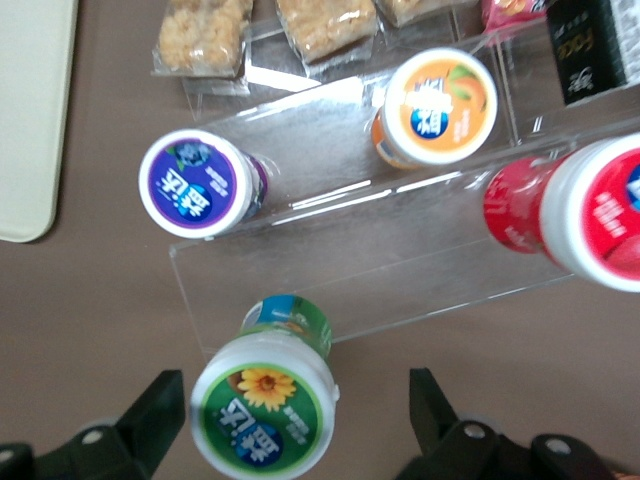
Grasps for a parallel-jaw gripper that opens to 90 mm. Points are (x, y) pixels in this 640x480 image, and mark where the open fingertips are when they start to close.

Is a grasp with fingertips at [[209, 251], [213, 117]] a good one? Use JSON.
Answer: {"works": true}

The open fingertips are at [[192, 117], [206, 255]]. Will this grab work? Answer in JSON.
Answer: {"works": true}

